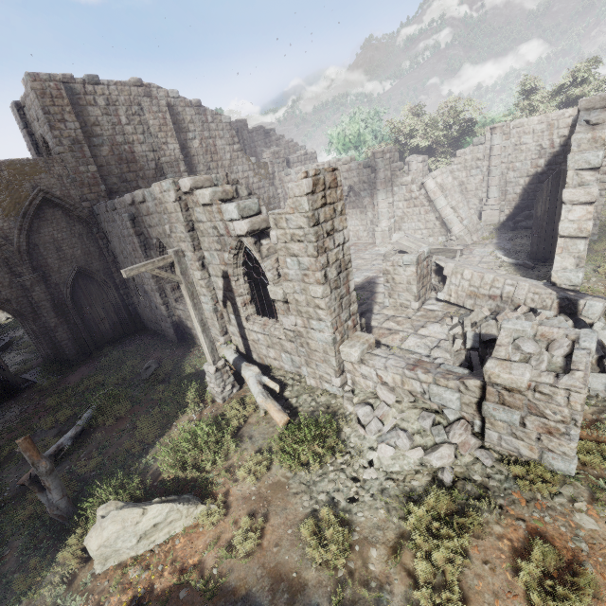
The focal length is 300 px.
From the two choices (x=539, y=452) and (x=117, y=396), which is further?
(x=117, y=396)

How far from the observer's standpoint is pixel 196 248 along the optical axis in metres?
10.3

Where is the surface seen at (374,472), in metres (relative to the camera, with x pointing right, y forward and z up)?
(1.40, 5.93, -3.32)

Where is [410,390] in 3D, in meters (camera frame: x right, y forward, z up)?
(2.49, 7.01, -2.03)

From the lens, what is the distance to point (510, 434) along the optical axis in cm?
550

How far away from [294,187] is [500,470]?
6670 mm

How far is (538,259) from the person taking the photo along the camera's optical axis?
1348 cm

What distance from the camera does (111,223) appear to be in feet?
50.0

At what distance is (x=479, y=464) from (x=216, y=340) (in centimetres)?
936

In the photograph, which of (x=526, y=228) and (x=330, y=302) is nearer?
(x=330, y=302)

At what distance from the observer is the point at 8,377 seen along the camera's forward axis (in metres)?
14.0

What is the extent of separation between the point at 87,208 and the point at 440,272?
17.8 meters

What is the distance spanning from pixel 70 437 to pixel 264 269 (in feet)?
26.3

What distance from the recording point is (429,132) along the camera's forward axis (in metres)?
24.5

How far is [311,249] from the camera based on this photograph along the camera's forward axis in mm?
6820

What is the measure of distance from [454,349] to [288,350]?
494 cm

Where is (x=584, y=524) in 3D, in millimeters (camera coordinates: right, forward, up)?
(4158, 4473, -3264)

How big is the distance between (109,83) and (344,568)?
22.5 m

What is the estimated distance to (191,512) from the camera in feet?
19.5

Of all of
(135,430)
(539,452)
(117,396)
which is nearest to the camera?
(539,452)

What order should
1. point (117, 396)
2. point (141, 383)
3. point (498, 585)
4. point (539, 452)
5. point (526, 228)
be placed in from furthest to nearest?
point (526, 228) → point (141, 383) → point (117, 396) → point (539, 452) → point (498, 585)

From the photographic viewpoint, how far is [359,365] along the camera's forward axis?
25.5 ft

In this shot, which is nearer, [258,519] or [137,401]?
[258,519]
